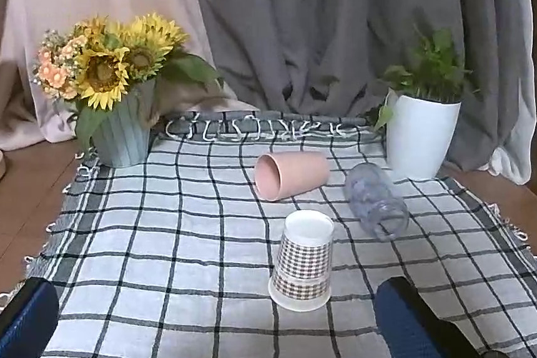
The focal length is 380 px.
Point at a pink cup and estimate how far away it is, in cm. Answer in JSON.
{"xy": [291, 174], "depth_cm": 56.5}
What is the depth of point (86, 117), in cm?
58.5
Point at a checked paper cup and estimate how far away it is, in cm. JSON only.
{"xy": [303, 262], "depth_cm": 37.0}
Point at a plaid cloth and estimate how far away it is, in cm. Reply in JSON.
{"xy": [197, 348], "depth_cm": 34.9}
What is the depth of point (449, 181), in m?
0.618
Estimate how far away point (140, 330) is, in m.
0.368
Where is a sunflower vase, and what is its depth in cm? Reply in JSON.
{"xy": [122, 129], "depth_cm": 65.8}
